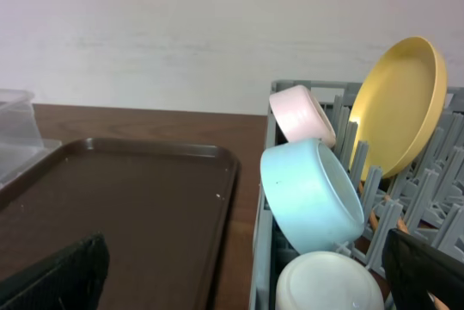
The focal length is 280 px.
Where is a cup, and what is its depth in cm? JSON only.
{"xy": [324, 284], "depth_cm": 15.4}
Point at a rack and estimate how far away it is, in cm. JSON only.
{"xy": [262, 271], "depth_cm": 16.7}
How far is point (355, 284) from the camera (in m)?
0.15
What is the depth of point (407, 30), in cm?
50.2
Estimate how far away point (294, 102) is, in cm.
36.5
